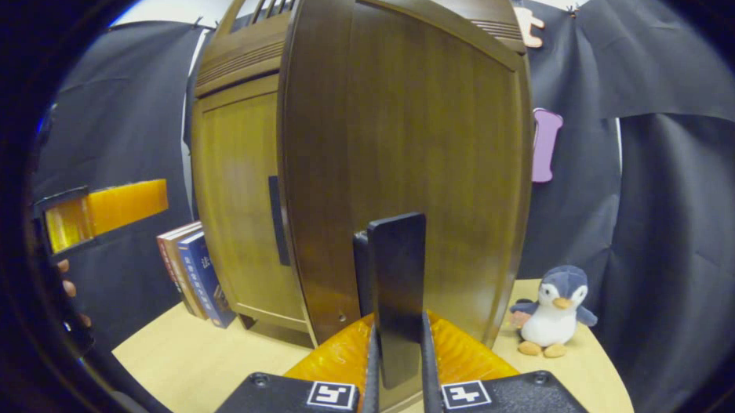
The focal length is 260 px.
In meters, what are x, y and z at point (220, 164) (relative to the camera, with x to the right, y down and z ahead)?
(-0.251, -0.083, 0.372)

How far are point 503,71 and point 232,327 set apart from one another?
80.9 cm

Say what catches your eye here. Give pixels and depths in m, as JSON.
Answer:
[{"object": "plush penguin", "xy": [554, 311], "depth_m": 0.348}]

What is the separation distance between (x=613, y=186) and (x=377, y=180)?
3.460 feet

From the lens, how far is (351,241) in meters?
0.15

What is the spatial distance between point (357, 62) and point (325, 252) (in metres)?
0.13

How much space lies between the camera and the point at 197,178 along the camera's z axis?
0.38 metres

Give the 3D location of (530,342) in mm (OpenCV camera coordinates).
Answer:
(340, 332, 379)

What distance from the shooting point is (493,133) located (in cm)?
22.0

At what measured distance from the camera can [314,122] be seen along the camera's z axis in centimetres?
12.6

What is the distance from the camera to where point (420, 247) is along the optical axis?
0.371 ft

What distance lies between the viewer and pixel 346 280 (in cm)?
15.4

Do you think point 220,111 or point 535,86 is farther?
point 535,86

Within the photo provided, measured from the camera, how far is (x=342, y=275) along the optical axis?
15.2 cm

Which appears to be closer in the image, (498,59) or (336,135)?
(336,135)

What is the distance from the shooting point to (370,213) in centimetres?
15.5

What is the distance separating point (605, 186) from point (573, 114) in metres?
0.34

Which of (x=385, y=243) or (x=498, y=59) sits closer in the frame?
(x=385, y=243)
